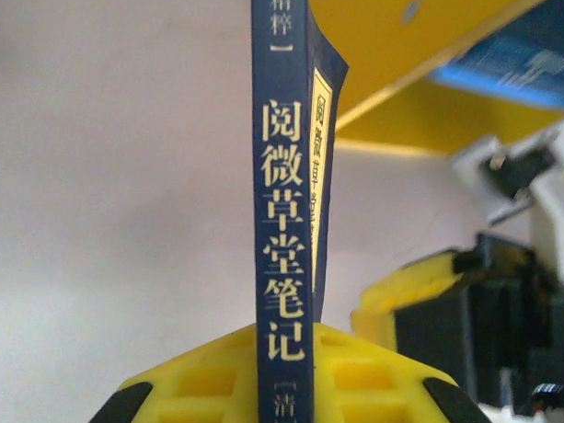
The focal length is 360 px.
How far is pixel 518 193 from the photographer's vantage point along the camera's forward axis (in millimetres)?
164

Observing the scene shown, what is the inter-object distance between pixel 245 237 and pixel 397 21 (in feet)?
0.615

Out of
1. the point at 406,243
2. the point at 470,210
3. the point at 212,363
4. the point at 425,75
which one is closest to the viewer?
the point at 212,363

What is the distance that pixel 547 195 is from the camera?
157mm

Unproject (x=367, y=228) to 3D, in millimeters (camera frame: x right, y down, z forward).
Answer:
(82, 16, 349)

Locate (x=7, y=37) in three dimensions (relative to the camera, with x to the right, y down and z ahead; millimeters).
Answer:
(-184, -117, 240)

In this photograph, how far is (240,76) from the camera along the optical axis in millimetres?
315

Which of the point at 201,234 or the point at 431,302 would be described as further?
the point at 201,234

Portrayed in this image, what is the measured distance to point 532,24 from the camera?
21.5 cm

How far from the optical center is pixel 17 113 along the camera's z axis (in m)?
0.234

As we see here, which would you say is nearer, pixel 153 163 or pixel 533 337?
pixel 533 337

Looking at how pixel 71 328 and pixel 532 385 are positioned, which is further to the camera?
pixel 71 328

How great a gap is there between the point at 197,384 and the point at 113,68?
266 mm

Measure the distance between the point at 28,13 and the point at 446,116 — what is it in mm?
403

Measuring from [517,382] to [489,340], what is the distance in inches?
0.84

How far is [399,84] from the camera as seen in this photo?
230 millimetres

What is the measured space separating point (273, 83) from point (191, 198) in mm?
234

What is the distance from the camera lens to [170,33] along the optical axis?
0.292m

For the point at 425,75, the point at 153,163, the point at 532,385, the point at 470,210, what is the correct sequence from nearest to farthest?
the point at 532,385
the point at 425,75
the point at 153,163
the point at 470,210

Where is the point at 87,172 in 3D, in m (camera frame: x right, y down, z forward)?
(-0.134, -0.027, 0.248)

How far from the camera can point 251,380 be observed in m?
0.064

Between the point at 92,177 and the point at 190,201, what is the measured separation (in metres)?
0.070

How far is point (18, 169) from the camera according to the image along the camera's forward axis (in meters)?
0.230
